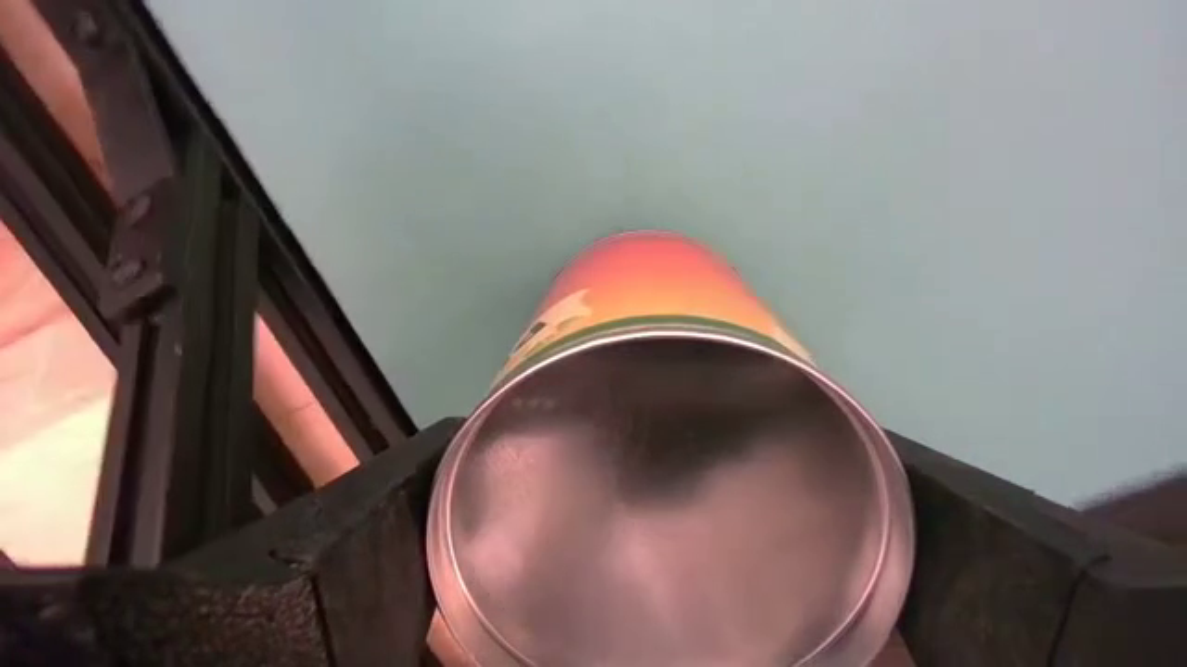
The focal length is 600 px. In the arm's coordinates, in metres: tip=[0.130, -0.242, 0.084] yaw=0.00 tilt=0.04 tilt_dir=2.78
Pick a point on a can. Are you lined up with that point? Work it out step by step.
Can: at (670, 471)
Spot straight below the gripper: (654, 444)
Gap right in the image: about 0.002 m
Gap up in the image: about 0.003 m
Image right, in the arm's axes = (cos(yaw), sin(yaw)) = (cos(0.00), sin(0.00)) = (1.000, 0.000)
Image up, in the arm's axes = (-sin(yaw), cos(yaw)) = (0.000, 1.000)
Move = gap right * image right + gap up * image up = 0.002 * (1.000, 0.000) + 0.003 * (0.000, 1.000) = (0.002, 0.003) m
Goal = tip + move = (0.130, -0.242) + (0.002, 0.003) = (0.132, -0.239) m
Distance to move = sqrt(0.002^2 + 0.003^2) = 0.004 m
Lined up (within 0.02 m)? 0.004 < 0.02, so yes
